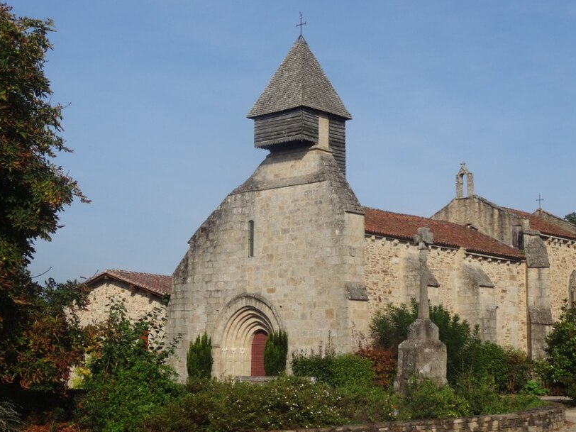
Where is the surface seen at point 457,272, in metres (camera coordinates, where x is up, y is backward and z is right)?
(-2.00, -30.85, 6.03)

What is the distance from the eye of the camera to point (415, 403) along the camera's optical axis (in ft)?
53.6

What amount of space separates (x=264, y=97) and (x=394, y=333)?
30.8 ft

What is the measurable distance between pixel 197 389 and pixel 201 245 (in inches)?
556

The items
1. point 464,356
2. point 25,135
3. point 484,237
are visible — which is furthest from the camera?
point 484,237

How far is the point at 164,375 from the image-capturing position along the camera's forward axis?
16270 millimetres

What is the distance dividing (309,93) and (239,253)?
19.5 feet

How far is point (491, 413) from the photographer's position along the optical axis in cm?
1683

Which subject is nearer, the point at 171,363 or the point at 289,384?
the point at 289,384

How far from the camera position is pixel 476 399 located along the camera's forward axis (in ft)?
55.3

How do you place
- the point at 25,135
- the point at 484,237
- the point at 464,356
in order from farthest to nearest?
the point at 484,237 > the point at 464,356 > the point at 25,135

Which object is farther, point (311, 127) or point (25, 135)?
point (311, 127)

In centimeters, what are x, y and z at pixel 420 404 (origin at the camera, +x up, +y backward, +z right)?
(-354, -1629, 248)

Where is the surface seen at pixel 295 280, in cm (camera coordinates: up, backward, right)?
(-207, -2795, 24)

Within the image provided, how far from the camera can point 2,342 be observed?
1424cm

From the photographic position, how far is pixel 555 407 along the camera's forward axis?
56.3ft

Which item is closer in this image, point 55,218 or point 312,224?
point 55,218

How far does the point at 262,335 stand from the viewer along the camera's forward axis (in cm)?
2932

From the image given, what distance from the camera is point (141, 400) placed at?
15.3 meters

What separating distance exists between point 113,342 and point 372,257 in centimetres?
1357

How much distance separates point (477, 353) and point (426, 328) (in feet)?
27.5

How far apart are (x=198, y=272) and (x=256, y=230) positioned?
2781 millimetres

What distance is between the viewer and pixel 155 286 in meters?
32.9
